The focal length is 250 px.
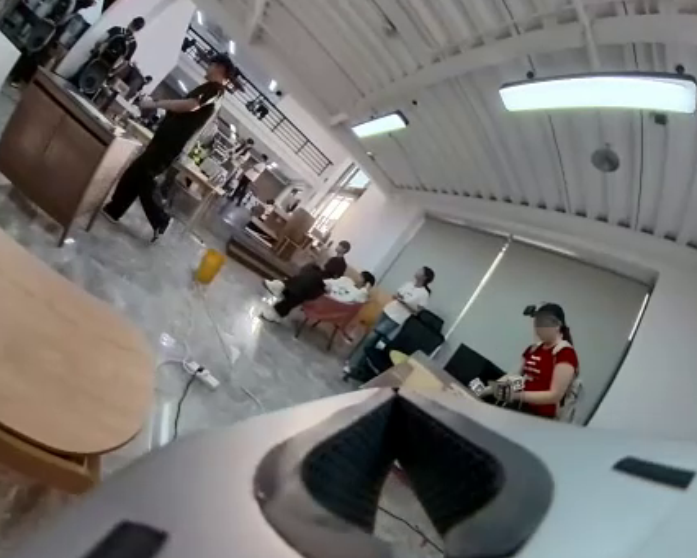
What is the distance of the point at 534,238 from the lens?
216.9 cm

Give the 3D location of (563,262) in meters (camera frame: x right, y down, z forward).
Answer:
(2.132, -0.153, 1.899)

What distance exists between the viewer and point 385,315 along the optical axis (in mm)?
2702

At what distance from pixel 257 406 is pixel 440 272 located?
2.578 meters

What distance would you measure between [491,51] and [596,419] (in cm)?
263.4

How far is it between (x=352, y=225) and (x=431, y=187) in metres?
1.522

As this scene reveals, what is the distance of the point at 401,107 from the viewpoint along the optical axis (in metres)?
2.362

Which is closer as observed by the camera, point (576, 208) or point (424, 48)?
point (424, 48)

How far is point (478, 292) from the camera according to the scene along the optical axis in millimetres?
2499

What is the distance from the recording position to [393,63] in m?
1.821

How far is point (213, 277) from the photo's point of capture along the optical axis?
7.166ft

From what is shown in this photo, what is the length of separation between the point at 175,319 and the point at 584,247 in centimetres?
331.5

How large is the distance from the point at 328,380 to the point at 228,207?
129.59 inches

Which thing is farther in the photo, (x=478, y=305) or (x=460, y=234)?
(x=460, y=234)

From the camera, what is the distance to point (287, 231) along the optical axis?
4218 mm

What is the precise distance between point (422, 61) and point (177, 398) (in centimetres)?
278.1

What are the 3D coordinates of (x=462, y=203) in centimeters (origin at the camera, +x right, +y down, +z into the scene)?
(154.3, -104.7, 306.3)

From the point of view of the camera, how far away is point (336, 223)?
433.2 cm

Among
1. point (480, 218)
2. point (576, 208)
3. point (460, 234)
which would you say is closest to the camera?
point (576, 208)

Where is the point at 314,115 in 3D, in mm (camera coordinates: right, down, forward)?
(-576, -2447, 3334)

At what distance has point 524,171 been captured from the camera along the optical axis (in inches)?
74.10

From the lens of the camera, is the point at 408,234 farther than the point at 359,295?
Yes

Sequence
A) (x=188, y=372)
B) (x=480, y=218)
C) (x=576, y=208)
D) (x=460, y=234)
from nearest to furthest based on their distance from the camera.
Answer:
(x=188, y=372)
(x=576, y=208)
(x=480, y=218)
(x=460, y=234)
